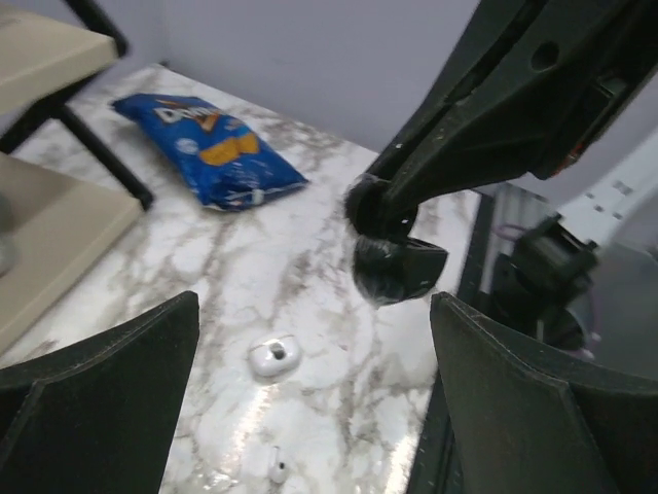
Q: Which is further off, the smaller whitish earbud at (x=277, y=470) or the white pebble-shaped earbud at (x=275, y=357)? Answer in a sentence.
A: Of the smaller whitish earbud at (x=277, y=470) and the white pebble-shaped earbud at (x=275, y=357), the more remote from the camera is the white pebble-shaped earbud.
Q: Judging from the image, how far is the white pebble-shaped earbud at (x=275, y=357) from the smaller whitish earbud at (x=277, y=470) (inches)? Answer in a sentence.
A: The distance separating the white pebble-shaped earbud at (x=275, y=357) and the smaller whitish earbud at (x=277, y=470) is roughly 4.1in.
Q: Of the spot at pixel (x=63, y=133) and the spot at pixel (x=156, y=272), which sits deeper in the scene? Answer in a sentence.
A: Between the spot at pixel (x=156, y=272) and the spot at pixel (x=63, y=133), the one that lies farther from the camera is the spot at pixel (x=63, y=133).
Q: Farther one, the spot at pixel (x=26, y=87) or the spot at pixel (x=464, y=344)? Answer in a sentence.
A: Of the spot at pixel (x=26, y=87) and the spot at pixel (x=464, y=344), the camera is farther from the spot at pixel (x=26, y=87).
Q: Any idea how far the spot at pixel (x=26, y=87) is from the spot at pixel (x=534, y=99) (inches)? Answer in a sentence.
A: The vector from the spot at pixel (x=26, y=87) to the spot at pixel (x=534, y=99) has a length of 14.2in.
